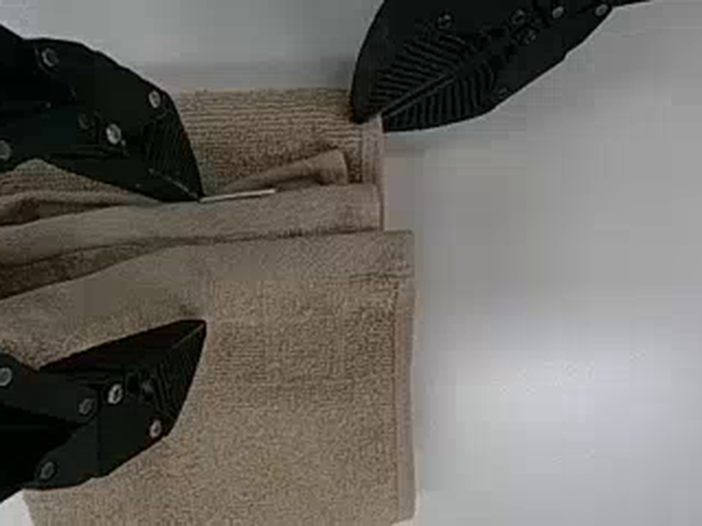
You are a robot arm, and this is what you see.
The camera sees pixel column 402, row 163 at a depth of 223mm.
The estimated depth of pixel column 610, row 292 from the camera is 261mm.
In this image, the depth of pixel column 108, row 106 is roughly 140mm.
